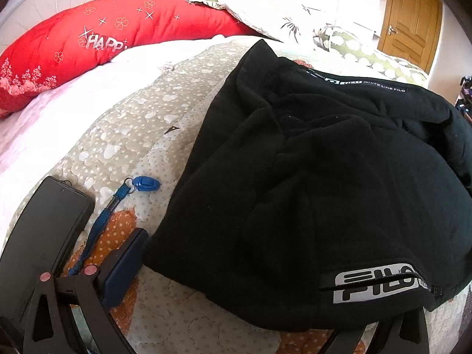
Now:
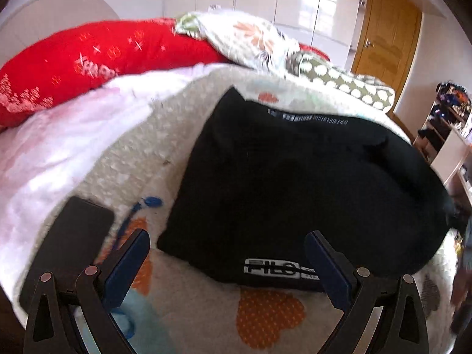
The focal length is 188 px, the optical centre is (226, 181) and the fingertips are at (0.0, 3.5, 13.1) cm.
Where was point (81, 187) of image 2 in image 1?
[61, 165]
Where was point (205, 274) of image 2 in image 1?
[225, 308]
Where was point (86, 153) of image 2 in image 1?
[78, 125]
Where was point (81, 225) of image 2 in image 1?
[50, 217]
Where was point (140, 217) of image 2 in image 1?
[127, 207]
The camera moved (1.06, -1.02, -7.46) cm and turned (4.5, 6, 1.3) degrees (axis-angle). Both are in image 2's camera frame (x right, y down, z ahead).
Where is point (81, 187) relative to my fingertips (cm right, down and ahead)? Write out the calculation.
In image 1: (61, 165)
Lens distortion: too large to triangulate
Depth by eye ≈ 19.4 cm
Right of the camera ≈ -19.2 cm
Down from the camera ≈ 0.8 cm
From the fingertips = (right, down, depth) - fingertips = (-19.2, 0.8, 19.4) - (0.0, 3.5, 13.1) = (-19.2, -2.7, 6.3) cm
Would closing now pinch that exact spot? no
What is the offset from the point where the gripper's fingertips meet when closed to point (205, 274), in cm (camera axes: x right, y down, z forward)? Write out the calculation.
In image 1: (225, 308)
Lens distortion: too large to triangulate
Depth by eye ≈ 14.7 cm
Right of the camera ≈ -1.8 cm
Down from the camera ≈ 8.0 cm
From the fingertips = (right, down, depth) - fingertips = (-1.8, 8.0, 14.7) - (0.0, 3.5, 13.1) = (-1.8, 4.5, 1.6) cm
Would closing now pinch that exact spot? no
